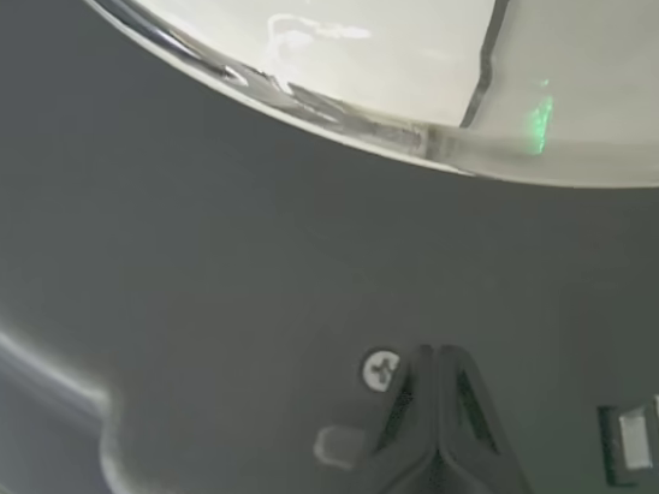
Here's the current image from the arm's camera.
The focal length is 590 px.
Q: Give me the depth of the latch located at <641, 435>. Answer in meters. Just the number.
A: 0.102
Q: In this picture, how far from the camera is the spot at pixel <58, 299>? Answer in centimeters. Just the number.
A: 11.2
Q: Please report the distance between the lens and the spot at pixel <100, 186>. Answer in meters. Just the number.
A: 0.125
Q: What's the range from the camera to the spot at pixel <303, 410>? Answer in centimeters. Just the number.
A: 10.5
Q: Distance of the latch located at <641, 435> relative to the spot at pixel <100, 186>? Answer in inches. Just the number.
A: 4.5
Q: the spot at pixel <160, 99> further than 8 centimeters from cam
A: yes
